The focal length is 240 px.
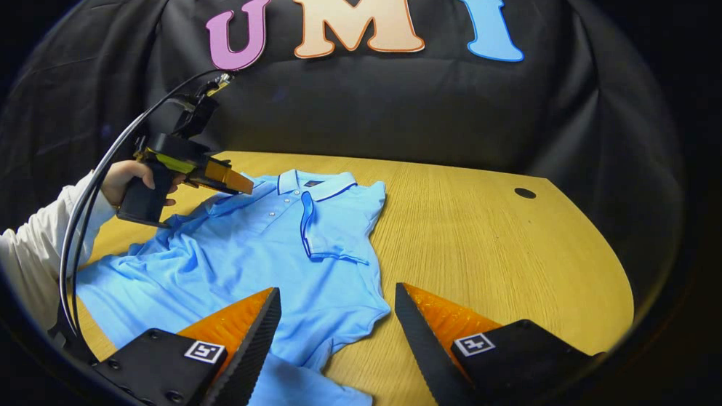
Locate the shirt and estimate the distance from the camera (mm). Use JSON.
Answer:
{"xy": [249, 250], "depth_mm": 277}

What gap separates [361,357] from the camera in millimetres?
158

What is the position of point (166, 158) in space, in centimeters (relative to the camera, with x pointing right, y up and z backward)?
(-22.6, 5.6, -19.5)

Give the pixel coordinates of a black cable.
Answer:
[86,196]

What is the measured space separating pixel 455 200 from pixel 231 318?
0.426m

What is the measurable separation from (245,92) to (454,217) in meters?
0.722

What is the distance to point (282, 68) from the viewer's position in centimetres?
55.3

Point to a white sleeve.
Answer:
(38,250)

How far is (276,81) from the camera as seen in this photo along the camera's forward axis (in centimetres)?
57.9

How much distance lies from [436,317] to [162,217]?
47.5 cm

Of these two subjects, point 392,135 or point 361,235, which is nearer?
point 361,235

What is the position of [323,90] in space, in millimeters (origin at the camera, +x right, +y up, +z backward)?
(-98, 361, -583)

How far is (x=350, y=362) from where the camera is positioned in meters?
0.153

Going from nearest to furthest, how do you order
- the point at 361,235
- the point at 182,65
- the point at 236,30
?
the point at 361,235, the point at 236,30, the point at 182,65

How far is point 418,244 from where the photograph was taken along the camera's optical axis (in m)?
0.309

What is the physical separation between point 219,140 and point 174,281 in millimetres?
707

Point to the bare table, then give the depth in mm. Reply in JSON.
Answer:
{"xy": [488, 243], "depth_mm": 303}

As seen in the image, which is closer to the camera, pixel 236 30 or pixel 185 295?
pixel 185 295

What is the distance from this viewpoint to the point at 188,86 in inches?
23.00

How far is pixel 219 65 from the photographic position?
0.544 metres

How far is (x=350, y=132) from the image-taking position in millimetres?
642
